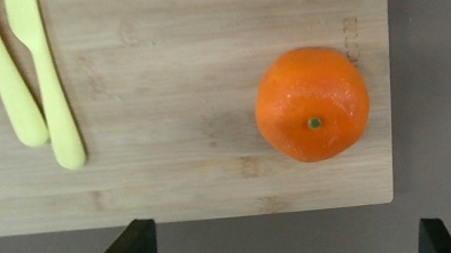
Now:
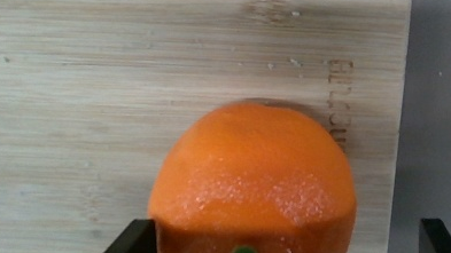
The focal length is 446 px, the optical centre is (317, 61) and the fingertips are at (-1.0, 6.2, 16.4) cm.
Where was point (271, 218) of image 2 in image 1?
[325, 102]
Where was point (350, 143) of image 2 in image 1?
[361, 67]
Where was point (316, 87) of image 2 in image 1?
[336, 36]
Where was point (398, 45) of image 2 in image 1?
[382, 5]
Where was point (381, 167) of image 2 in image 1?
[381, 80]
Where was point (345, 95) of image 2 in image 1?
[354, 38]
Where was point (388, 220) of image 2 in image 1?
[389, 112]
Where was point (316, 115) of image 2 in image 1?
[339, 52]
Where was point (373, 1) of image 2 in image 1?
out of view
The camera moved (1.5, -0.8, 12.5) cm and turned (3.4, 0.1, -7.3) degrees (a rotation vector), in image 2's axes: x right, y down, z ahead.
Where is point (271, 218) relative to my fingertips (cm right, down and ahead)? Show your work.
Same point in image 1: (325, 102)
Lens distortion: small
Corrected for the turn = (325, 102) rotated by (-3.4, -0.1, 7.3) degrees = (317, 129)
Parallax in y = 129 − 218 = -89 px
Pixels from centre = 129 − 61 = 68 px
Depth = (focal length × move down − pixels from centre × move ahead) ÷ parallax = (446 × (-0.8) − 68 × 12.5) ÷ (-89) = (-356.8 − 850) ÷ (-89) = -1206.8 ÷ (-89) = 13.6 cm
Right of the camera = (x − centre x) × depth ÷ focal length = (271 − 317) × 13.6 ÷ 446 = -1.4 cm
Down from the camera = (y − centre y) × depth ÷ focal length = (218 − 61) × 13.6 ÷ 446 = 4.8 cm
From the fingertips = (right, down, depth) − fingertips = (-1.4, 4.8, 13.6) − (-1.0, 6.2, 16.4) = (-0.4, -1.4, -2.8) cm
Between the fingers? maybe
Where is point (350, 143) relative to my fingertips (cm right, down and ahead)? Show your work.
Same point in image 1: (361, 67)
Lens distortion: small
Corrected for the turn = (361, 67) rotated by (-3.4, -0.1, 7.3) degrees = (358, 99)
Parallax in y = 99 − 143 = -44 px
Pixels from centre = 99 − 61 = 38 px
Depth = (focal length × move down − pixels from centre × move ahead) ÷ parallax = (446 × (-0.8) − 38 × 12.5) ÷ (-44) = (-356.8 − 475) ÷ (-44) = -831.8 ÷ (-44) = 18.9 cm
Right of the camera = (x − centre x) × depth ÷ focal length = (350 − 317) × 18.9 ÷ 446 = 1.4 cm
Down from the camera = (y − centre y) × depth ÷ focal length = (143 − 61) × 18.9 ÷ 446 = 3.5 cm
From the fingertips = (right, down, depth) − fingertips = (1.4, 3.5, 18.9) − (-1.0, 6.2, 16.4) = (2.4, -2.7, 2.5) cm
Between the fingers? no
